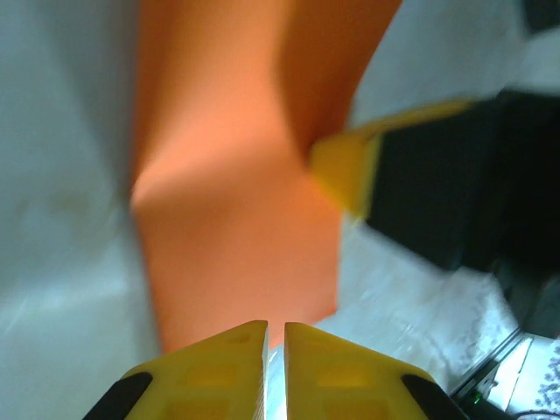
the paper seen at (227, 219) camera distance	13.1 cm
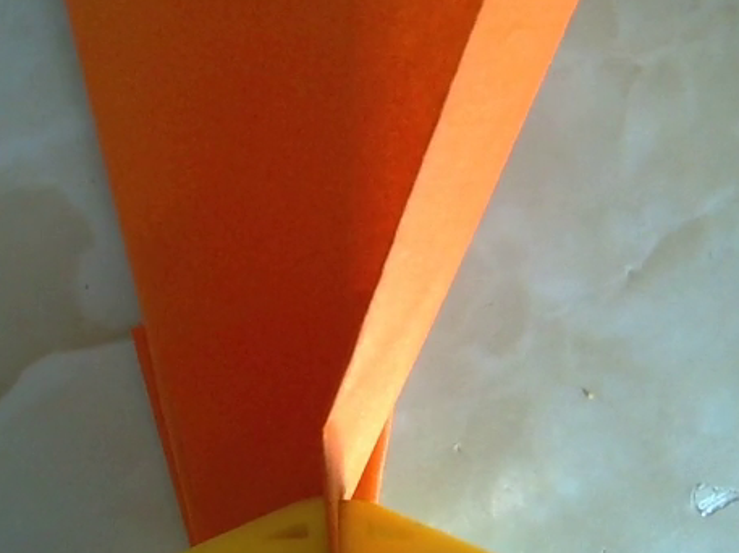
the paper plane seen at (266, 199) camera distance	9.2 cm
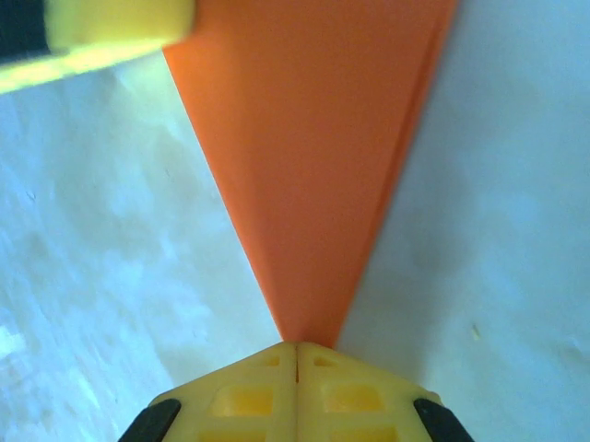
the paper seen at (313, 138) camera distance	8.1 cm
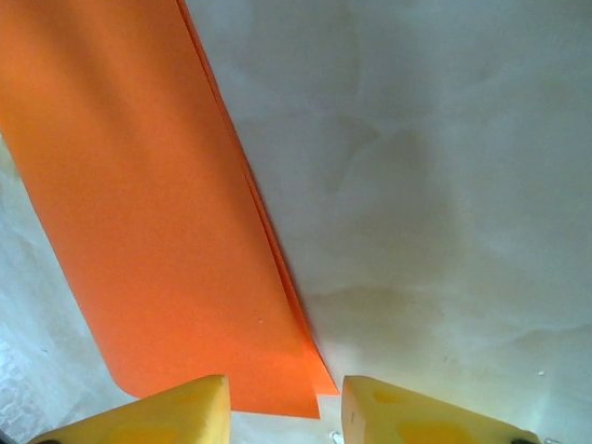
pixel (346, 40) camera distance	6.7 cm
